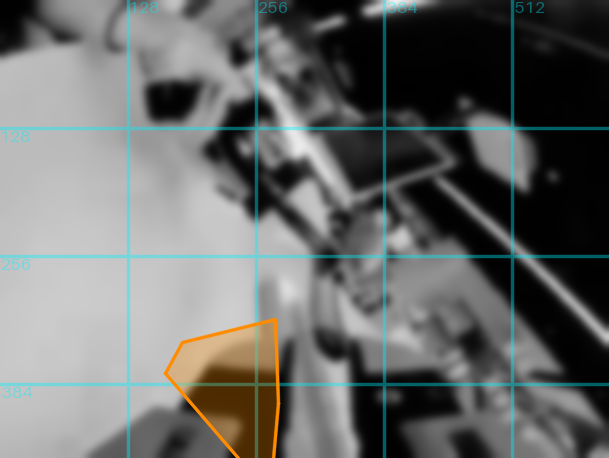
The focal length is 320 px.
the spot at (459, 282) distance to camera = 537 centimeters
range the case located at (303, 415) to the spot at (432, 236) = 619 centimeters
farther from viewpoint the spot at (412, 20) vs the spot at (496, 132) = the spot at (412, 20)
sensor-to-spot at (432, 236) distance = 593 centimeters
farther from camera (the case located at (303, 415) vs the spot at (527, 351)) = the spot at (527, 351)
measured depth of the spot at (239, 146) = 25 centimeters
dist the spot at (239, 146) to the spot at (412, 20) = 425 centimeters
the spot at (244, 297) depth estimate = 30 centimeters
